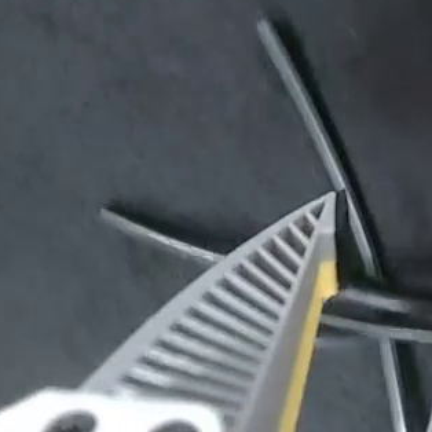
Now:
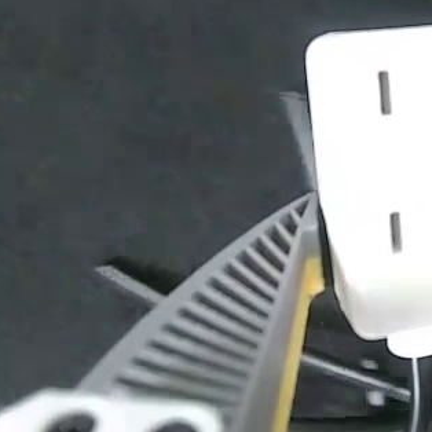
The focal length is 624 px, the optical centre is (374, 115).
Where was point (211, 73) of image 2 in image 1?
[183, 6]
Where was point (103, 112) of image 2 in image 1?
[92, 55]
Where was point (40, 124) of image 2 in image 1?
[38, 73]
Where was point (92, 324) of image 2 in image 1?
[96, 267]
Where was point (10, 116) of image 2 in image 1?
[12, 69]
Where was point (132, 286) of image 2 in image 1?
[128, 223]
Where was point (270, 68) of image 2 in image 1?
out of view
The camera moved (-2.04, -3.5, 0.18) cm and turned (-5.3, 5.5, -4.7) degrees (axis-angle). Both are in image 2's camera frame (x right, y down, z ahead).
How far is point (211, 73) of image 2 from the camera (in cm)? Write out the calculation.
Match in image 1: (183, 6)
Lens distortion: small
Without the rotation = (183, 6) rotated by (5.3, -5.5, 4.7) degrees = (123, -78)
Parallax in y = -78 - 73 = -151 px
Pixels from centre = -78 - 115 = -193 px
Depth = (focal length * move down - pixels from centre * move ahead) / parallax = (624 * (-3.5) - (-193) * 0.18) / (-151) = (-2184 - (-34.74)) / (-151) = -2149.26 / (-151) = 14.2 cm
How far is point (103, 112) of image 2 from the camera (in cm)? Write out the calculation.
Match in image 1: (92, 55)
Lens distortion: small
Without the rotation = (92, 55) rotated by (5.3, -5.5, 4.7) degrees = (20, -36)
Parallax in y = -36 - 112 = -148 px
Pixels from centre = -36 - 115 = -151 px
Depth = (focal length * move down - pixels from centre * move ahead) / parallax = (624 * (-3.5) - (-151) * 0.18) / (-148) = (-2184 - (-27.18)) / (-148) = -2156.82 / (-148) = 14.6 cm
